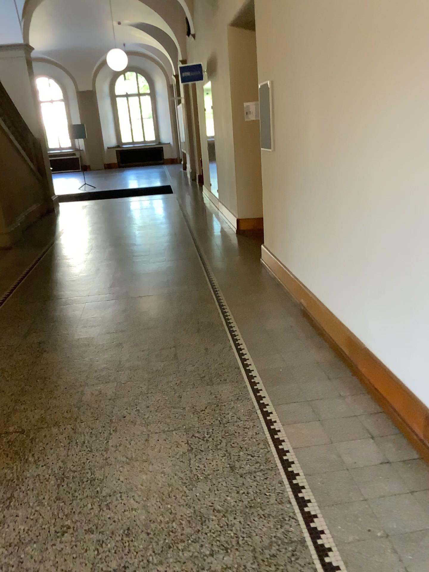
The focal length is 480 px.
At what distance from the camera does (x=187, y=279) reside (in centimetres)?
497

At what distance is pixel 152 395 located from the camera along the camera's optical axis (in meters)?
2.87

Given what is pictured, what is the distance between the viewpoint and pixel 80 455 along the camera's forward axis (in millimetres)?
2373

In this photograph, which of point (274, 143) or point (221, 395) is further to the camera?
point (274, 143)

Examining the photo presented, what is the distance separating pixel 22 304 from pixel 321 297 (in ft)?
9.31

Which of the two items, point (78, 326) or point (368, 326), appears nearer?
point (368, 326)

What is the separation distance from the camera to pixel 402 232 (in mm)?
2244

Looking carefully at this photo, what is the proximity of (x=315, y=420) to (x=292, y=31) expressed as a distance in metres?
2.68

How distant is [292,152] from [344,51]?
1256 mm

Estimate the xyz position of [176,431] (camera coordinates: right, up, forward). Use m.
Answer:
(-0.20, -0.80, 2.51)

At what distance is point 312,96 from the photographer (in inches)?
126

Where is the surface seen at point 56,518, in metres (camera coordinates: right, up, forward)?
(-0.66, -1.00, 1.99)

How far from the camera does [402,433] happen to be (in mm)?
2318

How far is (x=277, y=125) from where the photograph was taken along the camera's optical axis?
4.20 meters

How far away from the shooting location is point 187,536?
1.85m

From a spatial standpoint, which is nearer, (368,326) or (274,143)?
(368,326)

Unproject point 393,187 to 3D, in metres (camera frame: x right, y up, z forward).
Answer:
(0.86, 0.44, 2.27)

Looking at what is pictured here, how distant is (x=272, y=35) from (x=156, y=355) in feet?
9.17

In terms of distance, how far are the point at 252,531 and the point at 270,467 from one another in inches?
15.0

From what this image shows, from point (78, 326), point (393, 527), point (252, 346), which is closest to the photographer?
point (393, 527)

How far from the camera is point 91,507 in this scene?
6.70ft

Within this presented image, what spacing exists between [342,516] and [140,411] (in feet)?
4.11

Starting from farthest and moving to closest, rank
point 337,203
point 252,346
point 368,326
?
point 252,346 > point 337,203 > point 368,326
